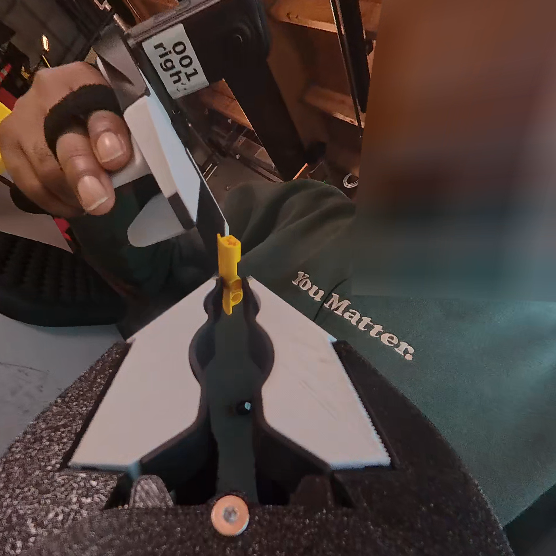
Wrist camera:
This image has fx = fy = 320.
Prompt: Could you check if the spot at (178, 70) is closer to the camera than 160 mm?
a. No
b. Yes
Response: a

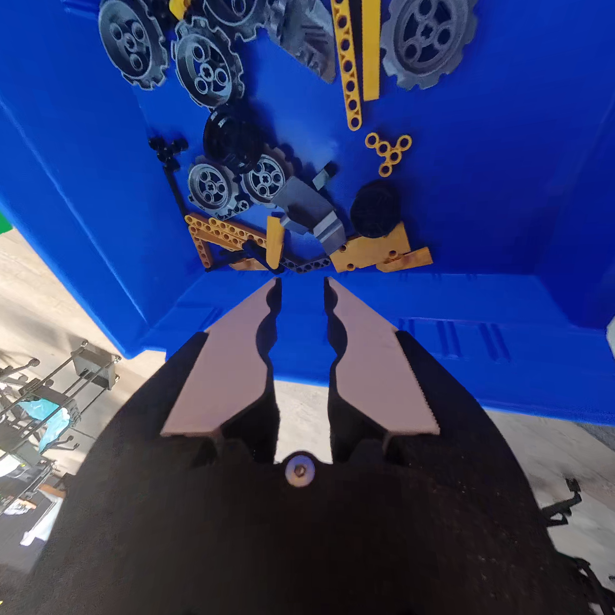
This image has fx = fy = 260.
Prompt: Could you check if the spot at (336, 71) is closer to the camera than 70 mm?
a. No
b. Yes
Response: a

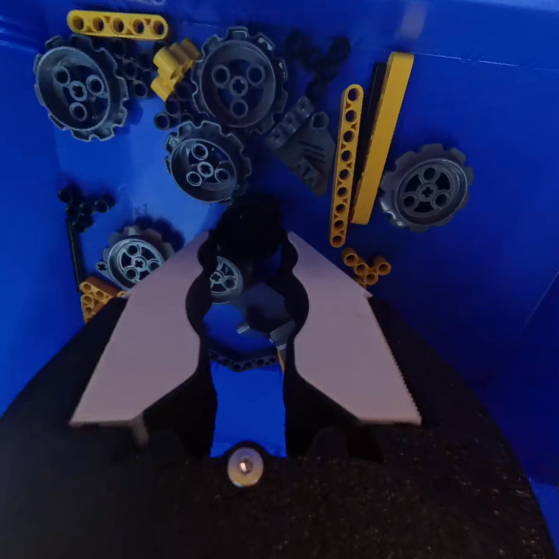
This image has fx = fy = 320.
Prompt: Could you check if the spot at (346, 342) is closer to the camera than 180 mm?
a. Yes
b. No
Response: a

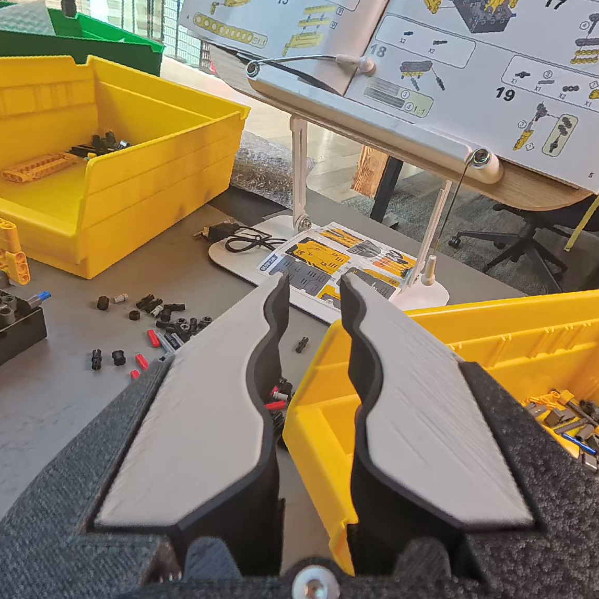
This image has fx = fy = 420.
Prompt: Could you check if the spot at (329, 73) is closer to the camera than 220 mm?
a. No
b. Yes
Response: a

